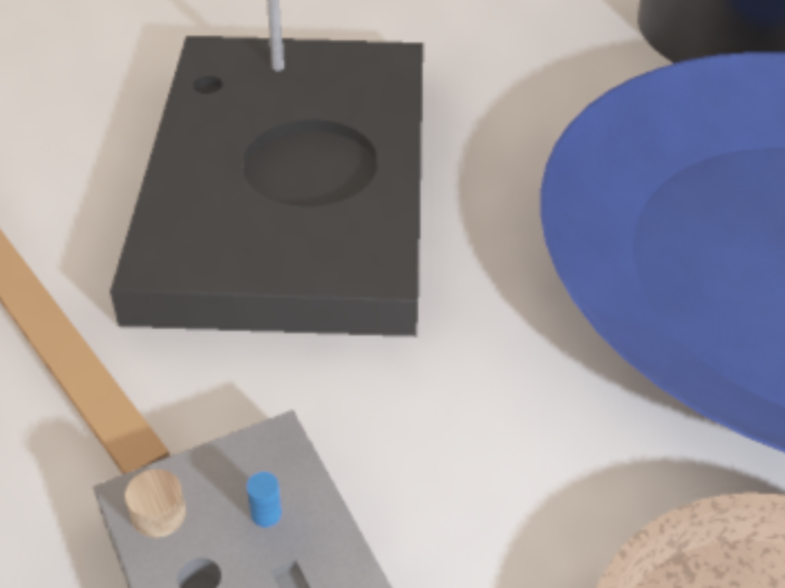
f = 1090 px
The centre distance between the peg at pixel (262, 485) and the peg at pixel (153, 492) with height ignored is 2.5 cm.
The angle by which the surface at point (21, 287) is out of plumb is 90°.
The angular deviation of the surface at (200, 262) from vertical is 90°.
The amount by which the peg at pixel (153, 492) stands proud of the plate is 0.9 cm.
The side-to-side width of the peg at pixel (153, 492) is 1.3 cm.
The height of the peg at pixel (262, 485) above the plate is 1.2 cm.
